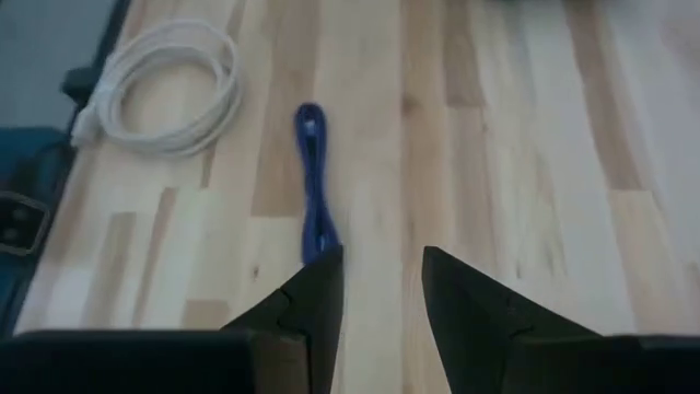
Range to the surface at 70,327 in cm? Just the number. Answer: 28.7
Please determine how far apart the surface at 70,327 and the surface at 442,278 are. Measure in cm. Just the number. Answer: 33.3
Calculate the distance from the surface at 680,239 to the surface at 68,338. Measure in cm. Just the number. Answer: 38.1
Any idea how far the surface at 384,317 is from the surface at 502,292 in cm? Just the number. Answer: 21.3
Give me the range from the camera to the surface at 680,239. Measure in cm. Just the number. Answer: 28.1
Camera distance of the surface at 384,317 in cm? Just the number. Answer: 27.5
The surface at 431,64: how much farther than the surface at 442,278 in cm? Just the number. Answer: 27.3
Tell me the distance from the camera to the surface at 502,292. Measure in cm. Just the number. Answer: 7.4
